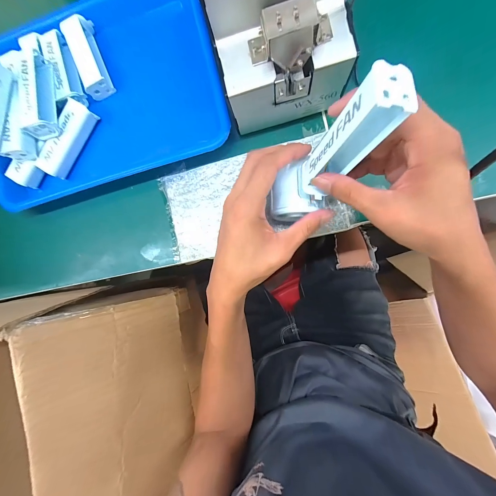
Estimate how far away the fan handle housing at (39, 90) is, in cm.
28.8
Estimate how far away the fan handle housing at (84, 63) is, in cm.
31.4
